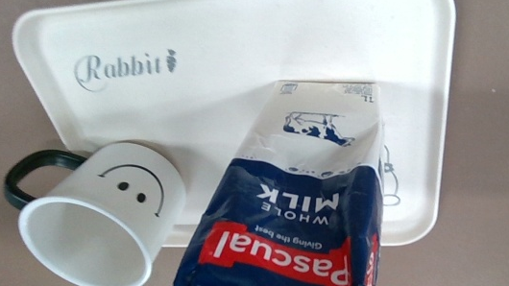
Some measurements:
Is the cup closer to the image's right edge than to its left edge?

No

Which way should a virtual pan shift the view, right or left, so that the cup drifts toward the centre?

Left

